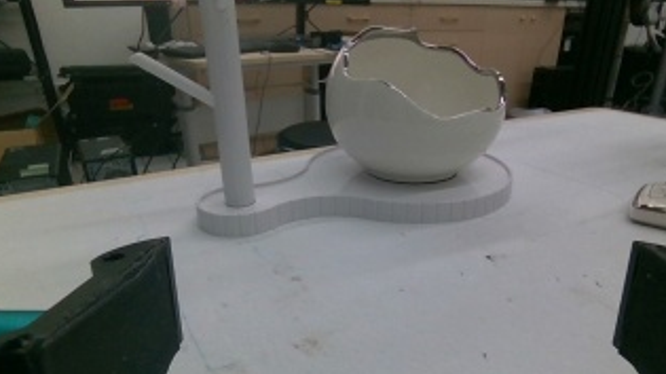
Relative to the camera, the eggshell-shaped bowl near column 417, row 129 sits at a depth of 0.303 m.
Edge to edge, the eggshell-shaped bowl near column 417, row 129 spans 0.124 m.
